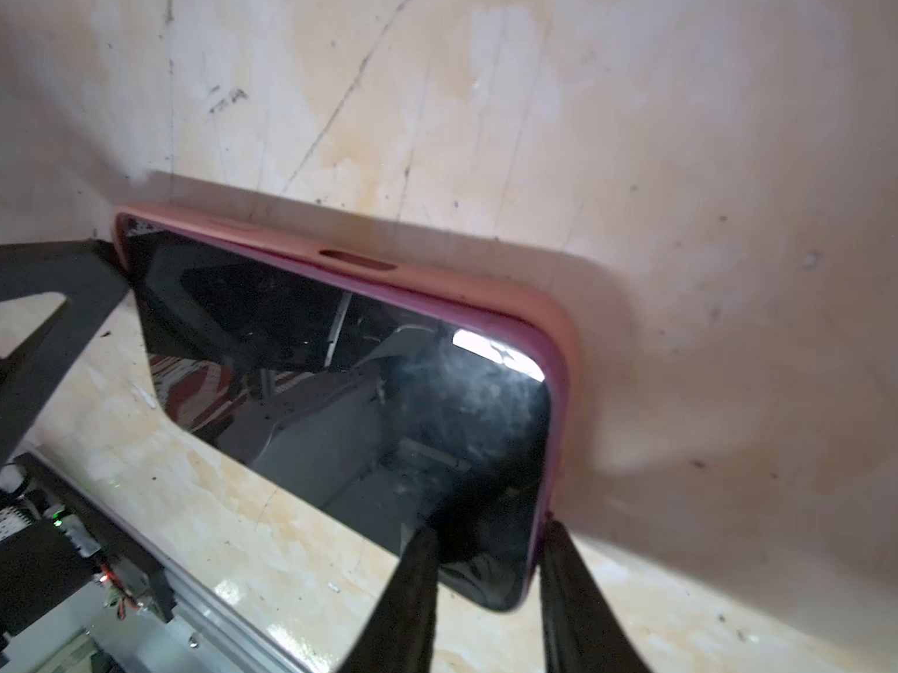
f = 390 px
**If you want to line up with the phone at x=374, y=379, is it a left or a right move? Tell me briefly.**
Should be left.

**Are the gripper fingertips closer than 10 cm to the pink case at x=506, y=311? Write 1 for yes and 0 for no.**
1

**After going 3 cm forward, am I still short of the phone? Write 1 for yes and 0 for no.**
0

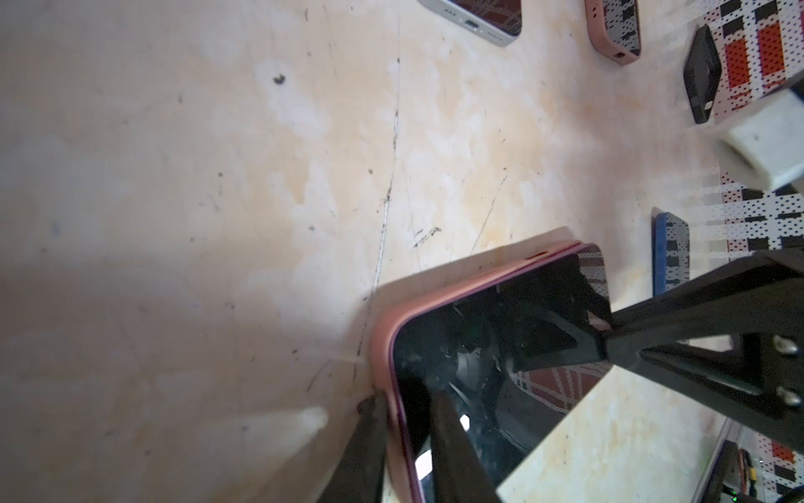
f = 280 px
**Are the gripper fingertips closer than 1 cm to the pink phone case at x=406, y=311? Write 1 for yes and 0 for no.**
0

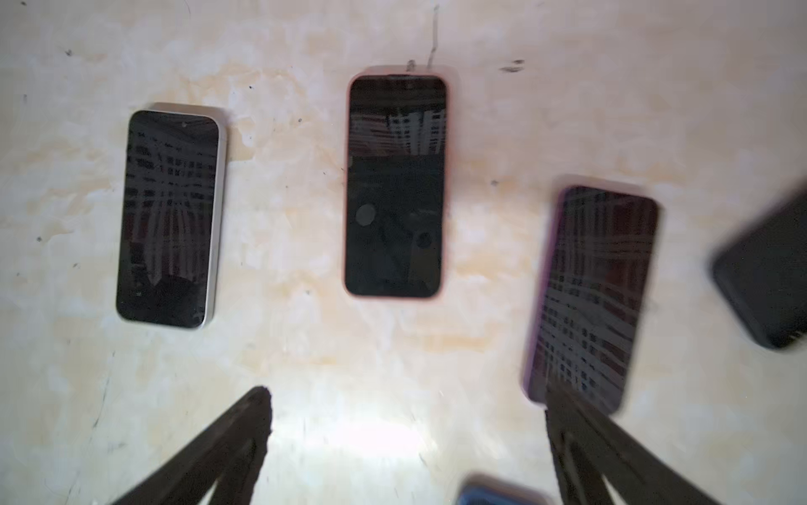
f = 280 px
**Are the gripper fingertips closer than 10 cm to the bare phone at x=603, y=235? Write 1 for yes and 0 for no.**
0

